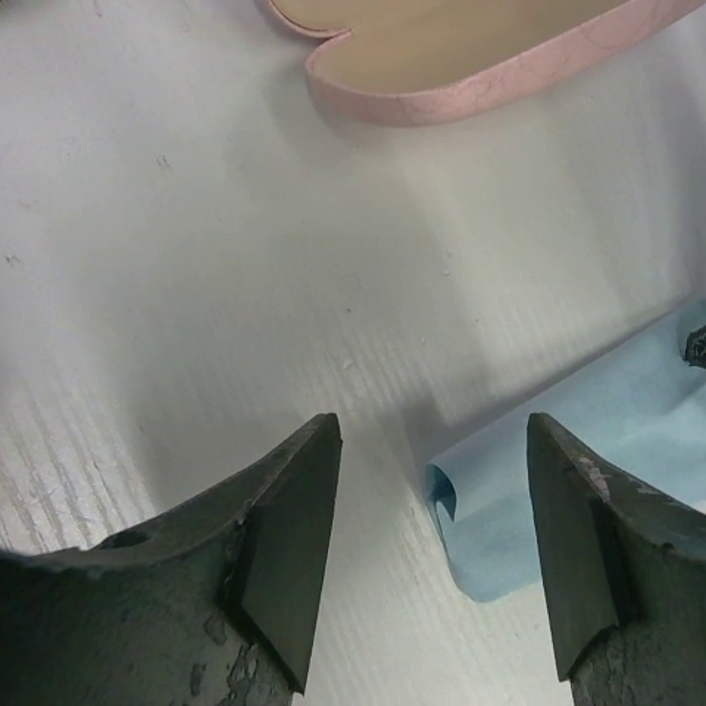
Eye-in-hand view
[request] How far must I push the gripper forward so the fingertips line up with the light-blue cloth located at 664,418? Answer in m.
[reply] 0.037 meters along the approach axis.
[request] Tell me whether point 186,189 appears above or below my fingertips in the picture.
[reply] Point 186,189 appears above the fingertips in the picture.
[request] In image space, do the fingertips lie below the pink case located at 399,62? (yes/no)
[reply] Yes.
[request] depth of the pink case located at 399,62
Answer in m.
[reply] About 0.170 meters.
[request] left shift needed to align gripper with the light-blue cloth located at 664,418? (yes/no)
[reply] no
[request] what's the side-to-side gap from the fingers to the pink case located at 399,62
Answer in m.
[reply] It comes to 0.009 meters to the left.
